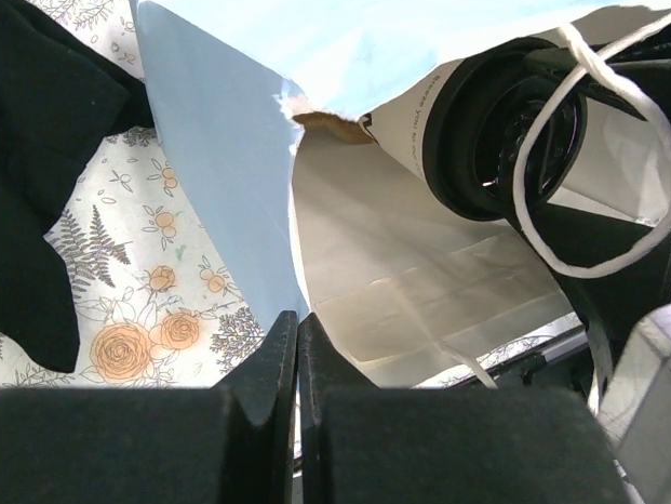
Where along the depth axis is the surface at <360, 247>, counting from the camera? Roughly 10.7in from the viewpoint.
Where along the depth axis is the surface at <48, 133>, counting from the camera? Roughly 11.1in from the viewpoint.
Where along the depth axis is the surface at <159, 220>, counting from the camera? Roughly 13.3in from the viewpoint.
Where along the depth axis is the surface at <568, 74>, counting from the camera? Roughly 7.2in from the viewpoint.
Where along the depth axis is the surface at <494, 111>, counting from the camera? Roughly 8.2in from the viewpoint.
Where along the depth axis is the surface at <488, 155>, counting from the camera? Roughly 8.7in from the viewpoint.
